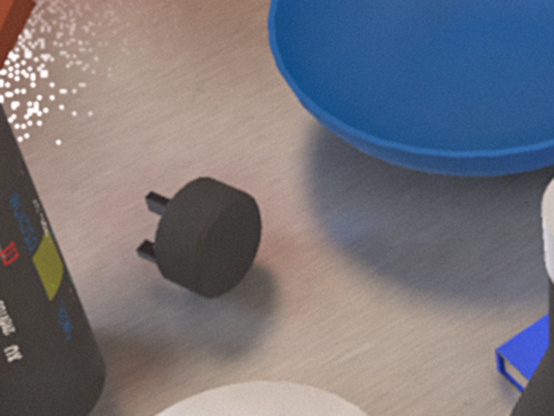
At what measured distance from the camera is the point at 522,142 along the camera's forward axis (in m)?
0.679

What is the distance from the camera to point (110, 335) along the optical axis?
0.652 meters

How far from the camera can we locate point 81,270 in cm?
67.8

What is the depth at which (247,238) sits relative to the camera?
2.131ft

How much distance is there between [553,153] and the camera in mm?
623
